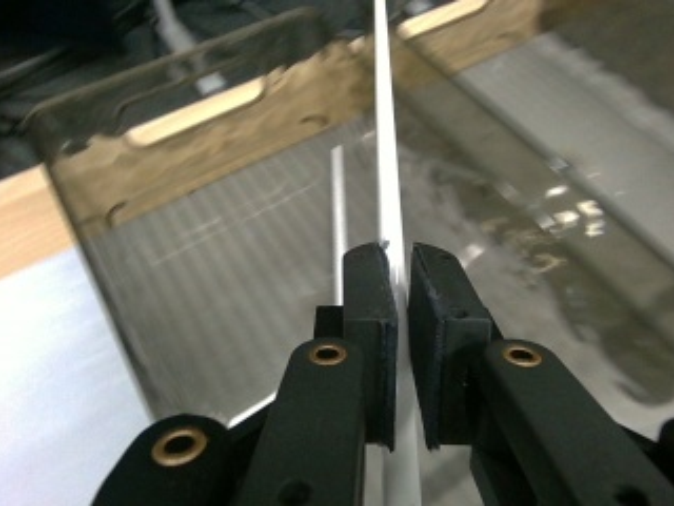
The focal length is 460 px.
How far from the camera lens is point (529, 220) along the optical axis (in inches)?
8.37

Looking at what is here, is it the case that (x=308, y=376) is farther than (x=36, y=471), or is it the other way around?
(x=36, y=471)

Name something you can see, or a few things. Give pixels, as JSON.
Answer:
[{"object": "thin white chopstick", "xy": [386, 148]}]

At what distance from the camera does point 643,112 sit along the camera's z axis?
0.304 m

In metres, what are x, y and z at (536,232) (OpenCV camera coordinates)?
(0.095, -0.010, 0.214)

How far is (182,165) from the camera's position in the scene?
0.274 m

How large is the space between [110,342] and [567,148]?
29.6 centimetres

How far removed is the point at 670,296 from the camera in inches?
6.67

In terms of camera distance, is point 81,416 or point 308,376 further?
point 81,416

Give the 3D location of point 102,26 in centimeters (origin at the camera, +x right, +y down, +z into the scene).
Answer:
(-63.3, -61.2, 125.4)

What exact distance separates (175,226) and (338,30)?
144mm

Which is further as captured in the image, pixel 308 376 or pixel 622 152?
pixel 622 152

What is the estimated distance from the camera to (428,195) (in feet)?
0.779

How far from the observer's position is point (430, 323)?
81 mm

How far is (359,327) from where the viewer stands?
7.8cm

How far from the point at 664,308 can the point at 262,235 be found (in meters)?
0.197

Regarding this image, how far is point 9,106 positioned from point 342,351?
1.644 m

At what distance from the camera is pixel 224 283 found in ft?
0.821
